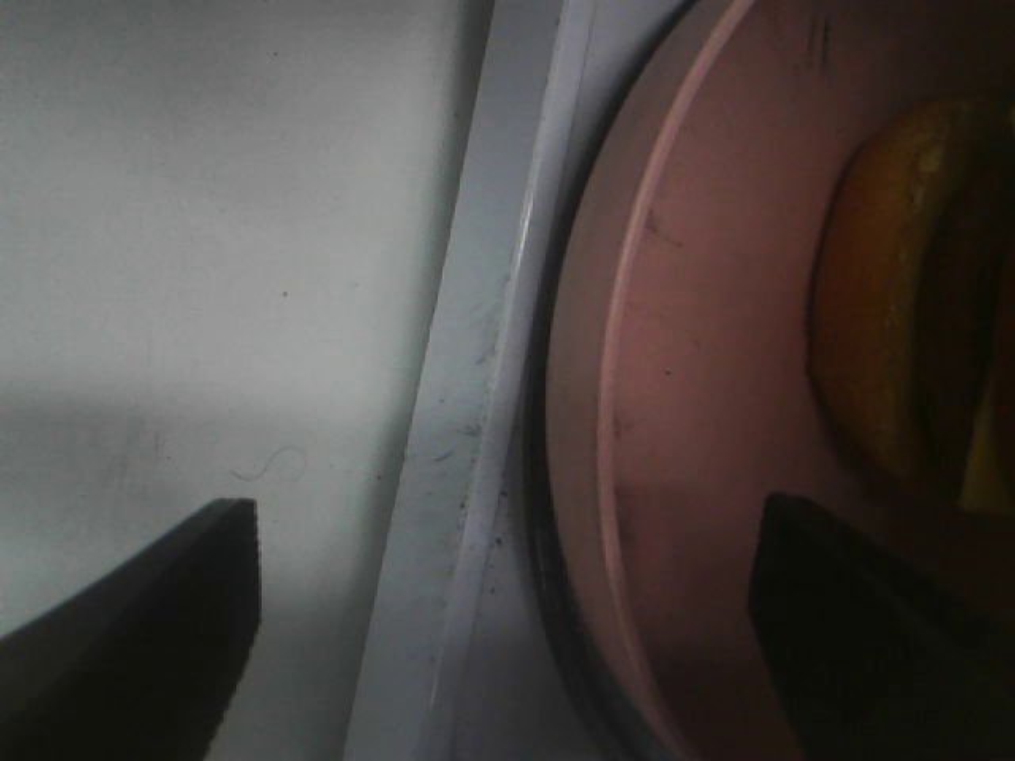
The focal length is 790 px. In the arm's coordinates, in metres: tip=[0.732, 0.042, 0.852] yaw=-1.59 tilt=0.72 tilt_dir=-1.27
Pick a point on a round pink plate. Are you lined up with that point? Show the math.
Round pink plate: at (697, 397)
Spot straight below the gripper: (275, 445)
Offset right in the image ≈ 0.083 m
Offset up in the image ≈ 0.010 m
Image right, in the arm's axes = (cos(yaw), sin(yaw)) = (cos(-1.59), sin(-1.59)) = (-0.019, -1.000)
Image up, in the arm's axes = (-sin(yaw), cos(yaw)) = (1.000, -0.019)
Move = offset right × image right + offset up × image up = 0.083 × (-0.019, -1.000) + 0.010 × (1.000, -0.019) = (0.008, -0.083) m
Goal = tip + move = (0.732, 0.042) + (0.008, -0.083) = (0.740, -0.041) m
Distance to move = √(0.008² + (-0.083)²) = 0.083 m
Lined up (within 0.02 m)? 0.083 ≥ 0.02, so no
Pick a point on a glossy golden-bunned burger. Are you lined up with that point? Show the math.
Glossy golden-bunned burger: at (890, 316)
Spot straight below the gripper: (275, 445)
Offset right in the image ≈ 0.124 m
Offset up in the image ≈ 0.028 m
Image right, in the arm's axes = (cos(yaw), sin(yaw)) = (cos(-1.59), sin(-1.59)) = (-0.019, -1.000)
Image up, in the arm's axes = (-sin(yaw), cos(yaw)) = (1.000, -0.019)
Move = offset right × image right + offset up × image up = 0.124 × (-0.019, -1.000) + 0.028 × (1.000, -0.019) = (0.026, -0.125) m
Goal = tip + move = (0.732, 0.042) + (0.026, -0.125) = (0.758, -0.083) m
Distance to move = √(0.026² + (-0.125)²) = 0.128 m
Lined up (within 0.02 m)? 0.128 ≥ 0.02, so no
